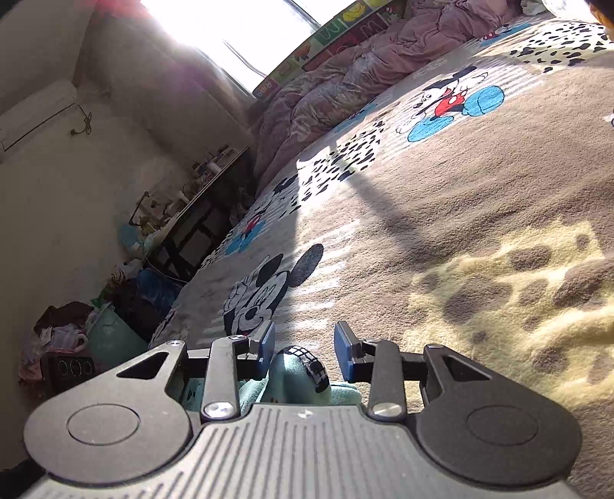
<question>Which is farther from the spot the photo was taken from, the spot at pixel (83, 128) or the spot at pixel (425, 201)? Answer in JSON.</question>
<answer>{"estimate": "spot at pixel (83, 128)"}</answer>
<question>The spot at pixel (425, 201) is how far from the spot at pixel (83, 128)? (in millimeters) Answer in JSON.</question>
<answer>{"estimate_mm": 2448}</answer>
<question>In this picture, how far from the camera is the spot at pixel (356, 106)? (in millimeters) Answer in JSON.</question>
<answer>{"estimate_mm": 993}</answer>
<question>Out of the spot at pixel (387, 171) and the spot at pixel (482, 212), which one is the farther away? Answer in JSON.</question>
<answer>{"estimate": "spot at pixel (387, 171)"}</answer>
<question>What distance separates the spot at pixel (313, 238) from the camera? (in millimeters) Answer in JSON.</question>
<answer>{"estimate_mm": 360}</answer>
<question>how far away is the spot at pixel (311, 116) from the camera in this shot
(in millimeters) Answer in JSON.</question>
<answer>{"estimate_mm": 1134}</answer>
